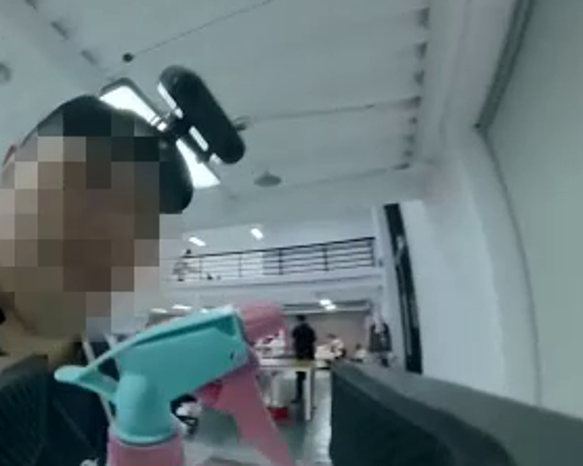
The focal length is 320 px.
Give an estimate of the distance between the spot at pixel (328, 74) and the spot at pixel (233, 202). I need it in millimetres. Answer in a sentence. The distance separating the spot at pixel (328, 74) and the spot at pixel (233, 202) is roughly 2015mm.
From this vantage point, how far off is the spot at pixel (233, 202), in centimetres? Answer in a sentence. The spot at pixel (233, 202) has a depth from the camera of 361.4cm.
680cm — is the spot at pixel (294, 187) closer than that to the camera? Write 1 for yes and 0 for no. 1
